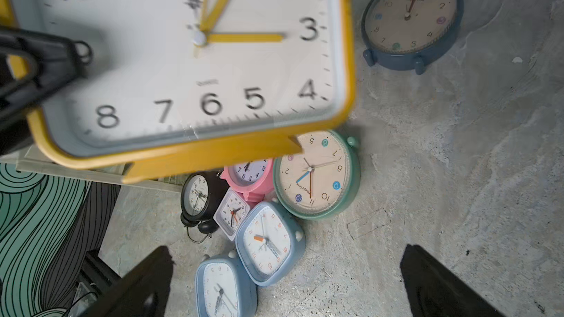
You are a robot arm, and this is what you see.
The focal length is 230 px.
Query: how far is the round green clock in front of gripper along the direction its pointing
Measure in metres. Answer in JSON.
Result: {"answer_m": 0.204}
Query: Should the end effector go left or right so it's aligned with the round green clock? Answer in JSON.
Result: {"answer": "right"}
